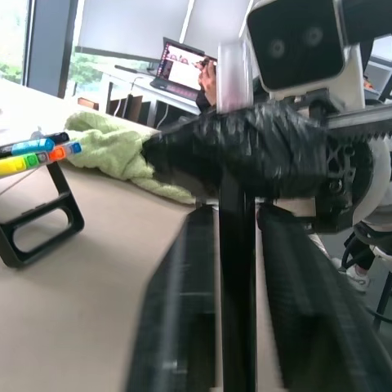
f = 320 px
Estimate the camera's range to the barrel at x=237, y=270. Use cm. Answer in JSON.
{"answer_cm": 9.2}
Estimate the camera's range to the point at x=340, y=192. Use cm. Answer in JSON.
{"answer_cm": 12.3}
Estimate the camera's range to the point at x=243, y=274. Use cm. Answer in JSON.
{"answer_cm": 9.2}
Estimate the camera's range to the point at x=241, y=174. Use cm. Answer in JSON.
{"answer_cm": 8.7}
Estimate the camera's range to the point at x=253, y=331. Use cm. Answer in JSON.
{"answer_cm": 9.2}
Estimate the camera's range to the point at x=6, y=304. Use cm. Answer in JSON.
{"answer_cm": 21.0}
